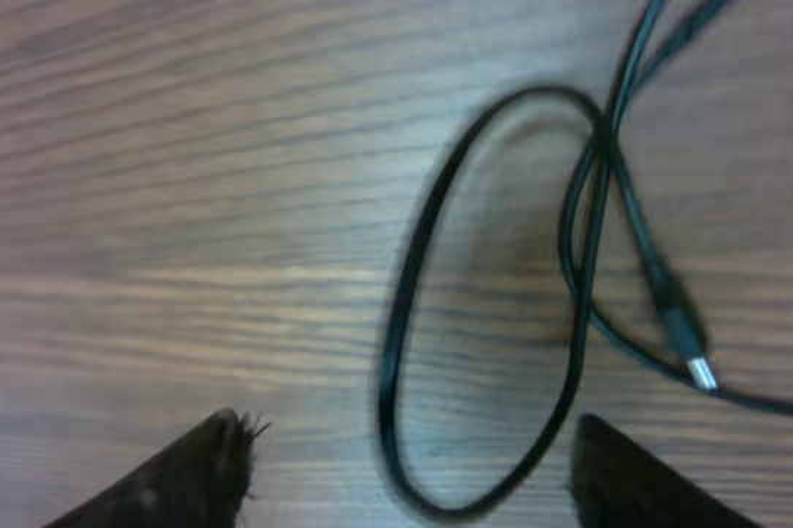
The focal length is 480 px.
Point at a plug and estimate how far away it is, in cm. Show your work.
Pixel: (674, 305)
Edge pixels: (652, 256), (711, 390)
Span in pixels = √((711 - 652)² + (390 - 256)²) = 146 px
Real span ≈ 5.6 cm
Depth = focal length · real span / span in pixels = 480 · 5.6 / 146 = 18.4 cm
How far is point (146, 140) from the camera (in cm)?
19.7
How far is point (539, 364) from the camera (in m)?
0.19
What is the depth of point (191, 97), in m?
0.19
